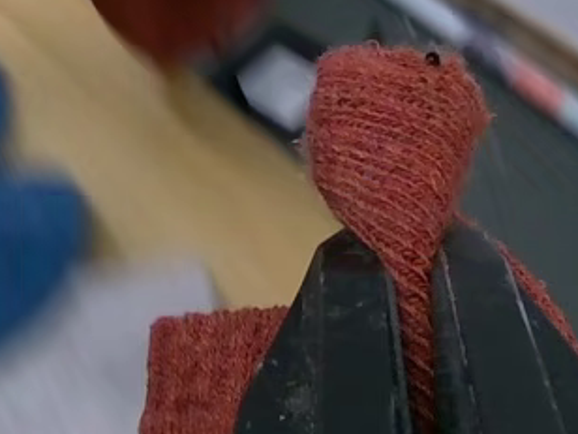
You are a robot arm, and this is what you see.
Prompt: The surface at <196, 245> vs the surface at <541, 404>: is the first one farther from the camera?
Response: Yes

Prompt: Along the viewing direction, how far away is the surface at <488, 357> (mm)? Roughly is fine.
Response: 66mm

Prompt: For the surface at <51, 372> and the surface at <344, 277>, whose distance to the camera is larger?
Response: The surface at <51, 372>

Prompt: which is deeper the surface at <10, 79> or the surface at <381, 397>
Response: The surface at <10, 79>

